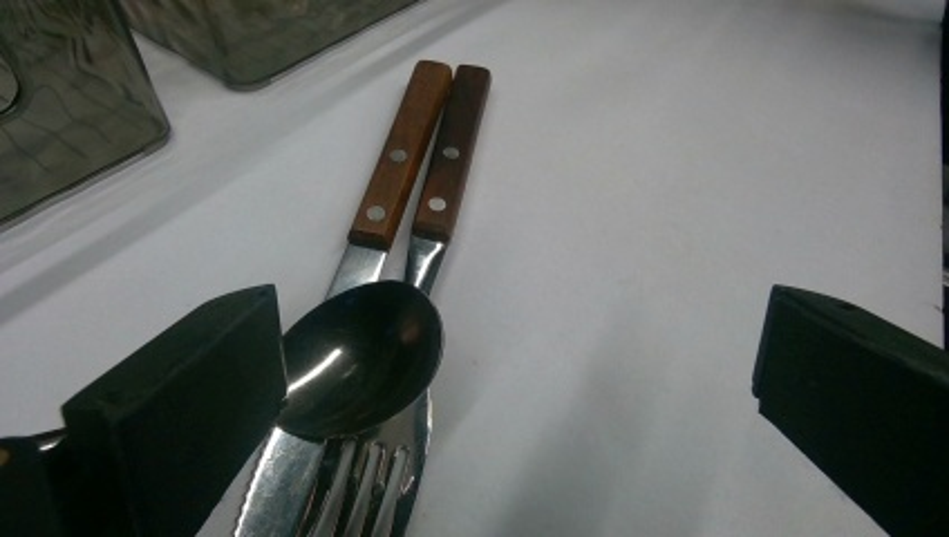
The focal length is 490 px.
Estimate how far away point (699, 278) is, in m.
0.170
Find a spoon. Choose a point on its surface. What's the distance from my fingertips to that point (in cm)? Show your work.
Where the fingertips would meet: pixel (515, 300), depth ≈ 11.4 cm
Spoon: pixel (363, 343), depth ≈ 12.3 cm
Forward = object depth - fingertip depth = 12.3 - 11.4 = 0.9 cm
Right of the fingertips ≈ -3.8 cm
Down from the fingertips ≈ 1.2 cm
Straight-line distance = √(forward² + right² + down²) = √(0.9² + (-3.8)² + 1.2²) = 4.1 cm
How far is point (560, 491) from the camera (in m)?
0.121
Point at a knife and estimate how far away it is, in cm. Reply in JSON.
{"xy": [287, 464], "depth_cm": 11.1}
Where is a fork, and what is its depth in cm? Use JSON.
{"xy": [374, 464], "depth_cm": 11.3}
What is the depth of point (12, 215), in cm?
14.6
